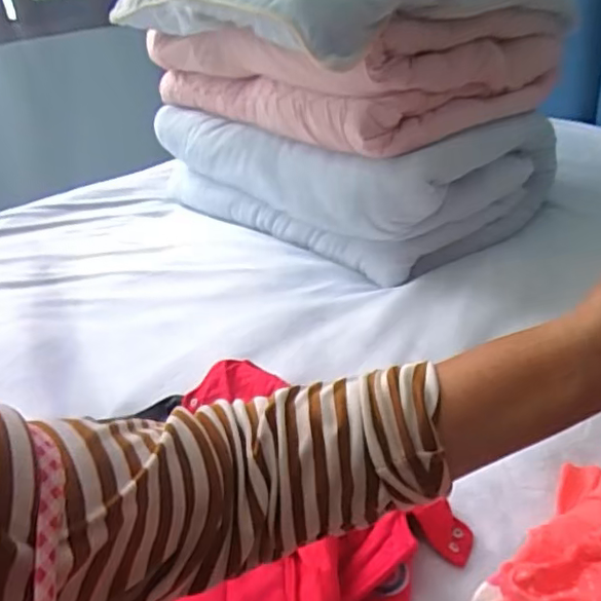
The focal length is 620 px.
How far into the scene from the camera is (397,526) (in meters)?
0.609

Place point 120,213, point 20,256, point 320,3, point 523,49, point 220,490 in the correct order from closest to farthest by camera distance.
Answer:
point 220,490 < point 320,3 < point 523,49 < point 20,256 < point 120,213

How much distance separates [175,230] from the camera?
1.493 meters

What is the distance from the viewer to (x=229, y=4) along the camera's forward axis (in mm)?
945

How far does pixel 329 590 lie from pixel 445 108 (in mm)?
821

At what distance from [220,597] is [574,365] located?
14.72 inches

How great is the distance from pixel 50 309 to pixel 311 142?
0.589 m

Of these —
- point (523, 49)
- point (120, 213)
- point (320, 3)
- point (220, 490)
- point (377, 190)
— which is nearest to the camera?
point (220, 490)

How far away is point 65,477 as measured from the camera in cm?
26.8

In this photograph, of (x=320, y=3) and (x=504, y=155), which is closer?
(x=320, y=3)

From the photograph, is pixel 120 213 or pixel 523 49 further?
pixel 120 213

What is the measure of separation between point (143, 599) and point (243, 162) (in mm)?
1116

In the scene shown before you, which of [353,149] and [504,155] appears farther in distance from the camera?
[504,155]

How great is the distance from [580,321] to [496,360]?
0.049 meters

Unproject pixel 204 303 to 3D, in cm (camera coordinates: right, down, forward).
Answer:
(-17.3, 0.6, 113.2)

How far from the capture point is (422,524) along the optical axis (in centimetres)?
63.2

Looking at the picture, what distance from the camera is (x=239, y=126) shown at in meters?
1.299

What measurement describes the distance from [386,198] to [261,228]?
1.435 ft

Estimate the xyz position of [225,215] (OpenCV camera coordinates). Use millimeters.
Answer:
(-178, -203, 1491)

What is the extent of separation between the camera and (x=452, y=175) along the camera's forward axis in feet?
3.584

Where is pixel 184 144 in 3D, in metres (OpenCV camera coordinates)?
(-0.275, -0.371, 1.493)

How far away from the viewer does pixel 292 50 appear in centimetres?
97.2

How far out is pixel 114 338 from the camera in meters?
1.126
